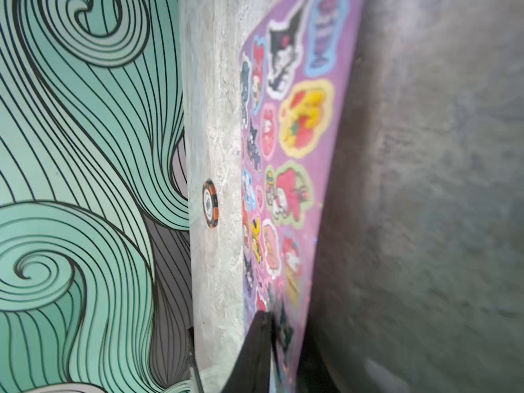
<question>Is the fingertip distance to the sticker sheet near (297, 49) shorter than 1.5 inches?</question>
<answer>Nope</answer>
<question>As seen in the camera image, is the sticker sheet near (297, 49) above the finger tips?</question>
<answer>Yep</answer>
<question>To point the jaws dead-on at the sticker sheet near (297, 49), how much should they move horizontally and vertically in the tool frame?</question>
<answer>Right 0.2 inches; up 3.7 inches</answer>
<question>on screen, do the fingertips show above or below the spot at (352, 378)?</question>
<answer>Above</answer>
